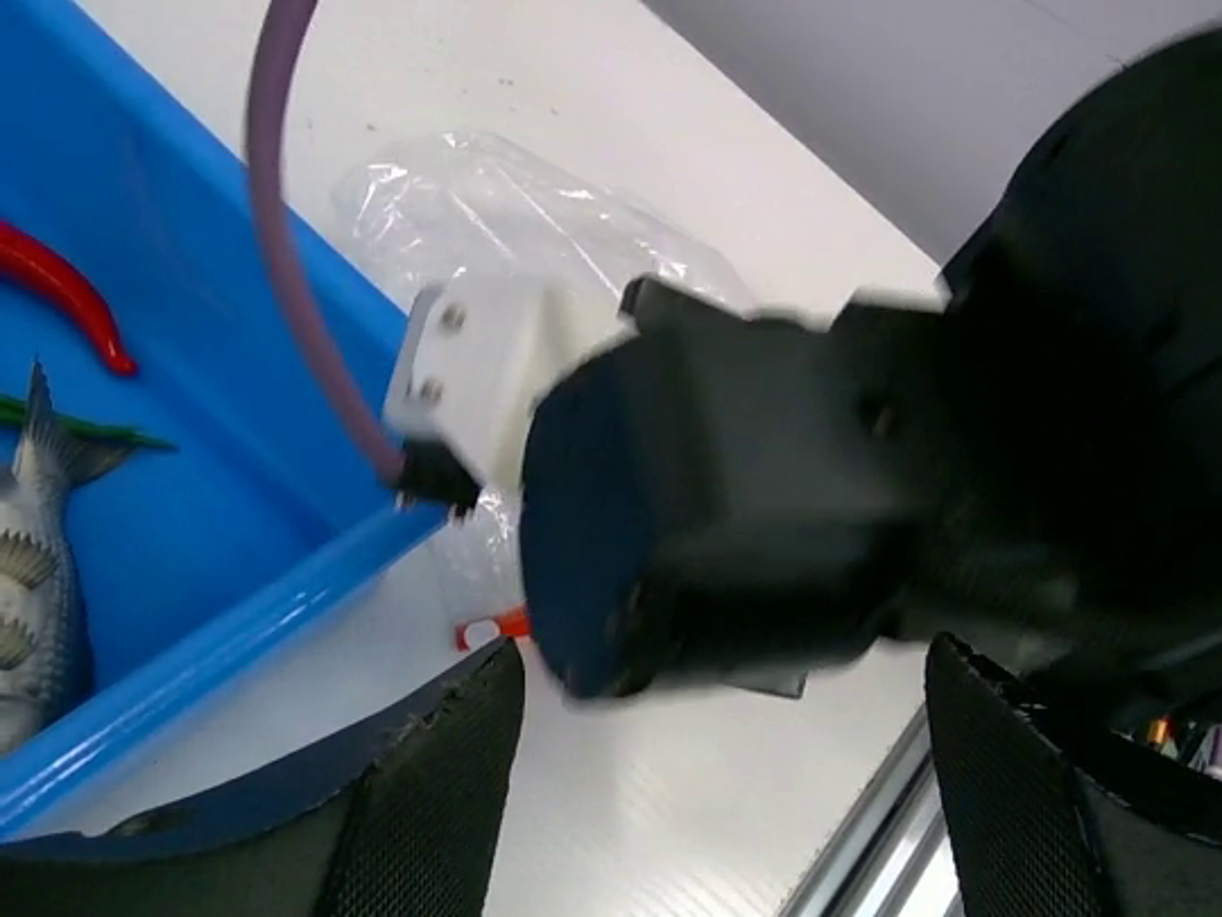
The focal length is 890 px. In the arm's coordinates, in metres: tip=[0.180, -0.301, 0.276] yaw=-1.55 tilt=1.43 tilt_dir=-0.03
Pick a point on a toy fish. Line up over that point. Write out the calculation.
Toy fish: at (41, 610)
Where the gripper would land: (713, 642)
Error right in the picture ≈ -0.165 m
Error up in the picture ≈ 0.067 m
Picture right, in the arm's axes = (cos(yaw), sin(yaw)) = (cos(-1.55), sin(-1.55)) = (0.021, -1.000)
Picture up, in the arm's axes = (-sin(yaw), cos(yaw)) = (1.000, 0.021)
Move = error right · picture right + error up · picture up = -0.165 · (0.021, -1.000) + 0.067 · (1.000, 0.021) = (0.064, 0.166) m
New position = tip + move = (0.180, -0.301) + (0.064, 0.166) = (0.244, -0.135) m
Distance to move = √(0.064² + 0.166²) = 0.178 m
Already lined up (within 0.02 m)? 0.178 ≥ 0.02, so no
